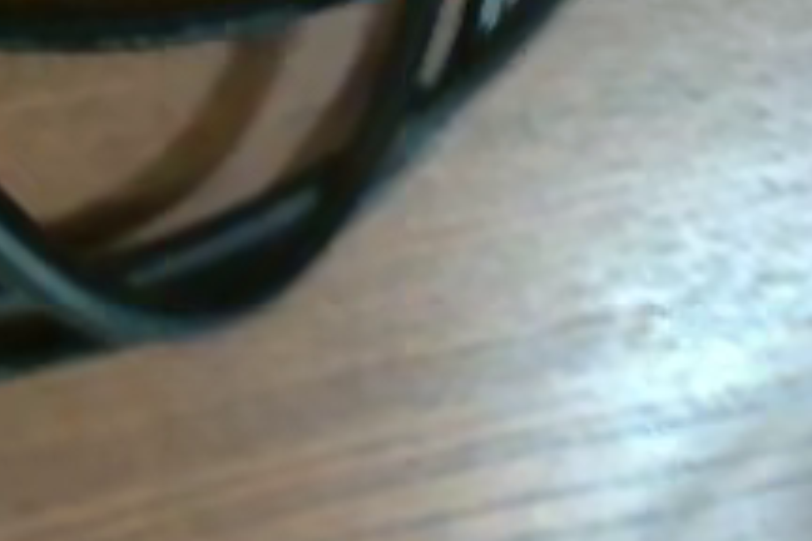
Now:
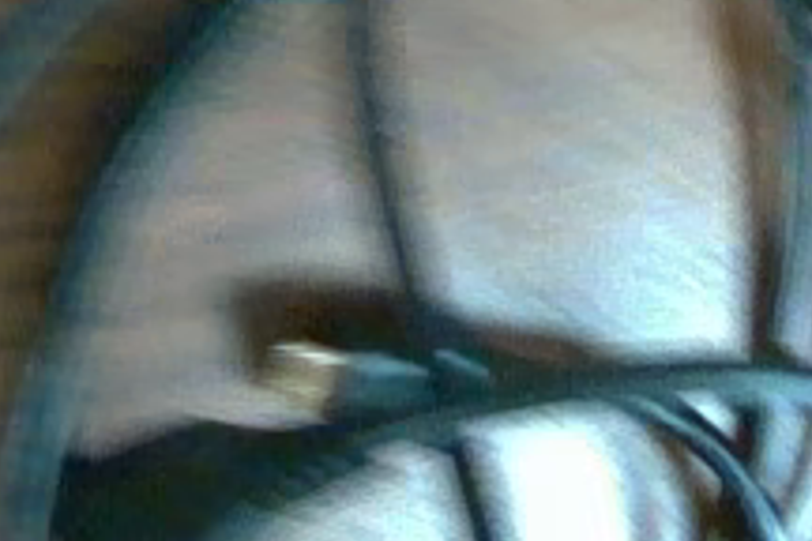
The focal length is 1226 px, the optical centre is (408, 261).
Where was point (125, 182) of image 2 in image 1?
out of view
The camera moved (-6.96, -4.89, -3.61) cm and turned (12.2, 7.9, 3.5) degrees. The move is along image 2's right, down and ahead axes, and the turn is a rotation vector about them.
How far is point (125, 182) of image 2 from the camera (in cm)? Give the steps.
In image 1: out of view, so can't triangulate
Estimated depth ≈ 15.1 cm
